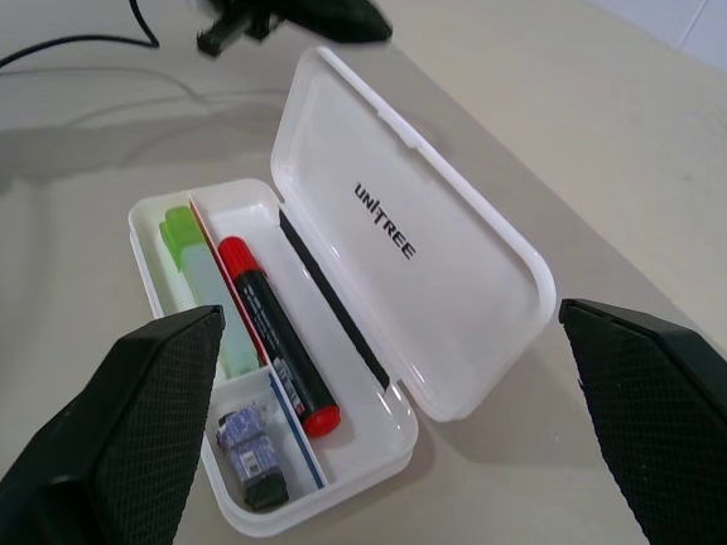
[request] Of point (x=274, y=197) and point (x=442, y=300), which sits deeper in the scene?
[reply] point (x=274, y=197)
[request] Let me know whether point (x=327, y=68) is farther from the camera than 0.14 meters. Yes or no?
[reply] yes
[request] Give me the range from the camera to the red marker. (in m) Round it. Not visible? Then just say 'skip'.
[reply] 0.23 meters
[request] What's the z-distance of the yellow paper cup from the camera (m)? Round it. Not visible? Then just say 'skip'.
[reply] skip
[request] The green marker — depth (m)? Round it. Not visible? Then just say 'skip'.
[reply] 0.26 meters
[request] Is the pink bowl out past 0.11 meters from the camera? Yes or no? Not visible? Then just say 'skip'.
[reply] skip
